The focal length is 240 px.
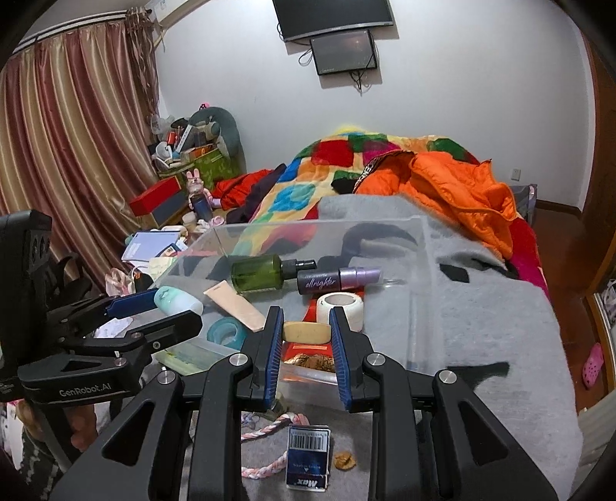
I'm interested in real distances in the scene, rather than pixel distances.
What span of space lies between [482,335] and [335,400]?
0.460 feet

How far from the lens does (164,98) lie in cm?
162.0

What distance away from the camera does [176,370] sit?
194 mm

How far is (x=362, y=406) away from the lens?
66 millimetres

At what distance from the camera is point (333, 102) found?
1.40 m

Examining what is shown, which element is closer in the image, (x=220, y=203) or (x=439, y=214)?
(x=439, y=214)

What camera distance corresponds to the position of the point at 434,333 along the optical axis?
0.437 feet

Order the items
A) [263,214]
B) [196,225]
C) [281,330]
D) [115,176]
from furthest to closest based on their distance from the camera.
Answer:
[115,176]
[196,225]
[263,214]
[281,330]

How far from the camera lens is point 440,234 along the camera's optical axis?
0.37 m

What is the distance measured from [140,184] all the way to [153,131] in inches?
21.47

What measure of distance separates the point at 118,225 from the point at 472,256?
2031 millimetres

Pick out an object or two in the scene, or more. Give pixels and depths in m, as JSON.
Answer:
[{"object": "blue box", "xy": [308, 456], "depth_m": 0.113}]

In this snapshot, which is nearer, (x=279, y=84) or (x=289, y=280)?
(x=289, y=280)

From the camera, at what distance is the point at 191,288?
26.1 cm

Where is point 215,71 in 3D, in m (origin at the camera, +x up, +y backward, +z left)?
(1.493, -1.399, 0.714)

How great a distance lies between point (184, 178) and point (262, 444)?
1366mm

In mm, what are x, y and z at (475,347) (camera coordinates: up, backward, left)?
(-78, -151, -146)

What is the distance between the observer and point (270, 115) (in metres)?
1.58
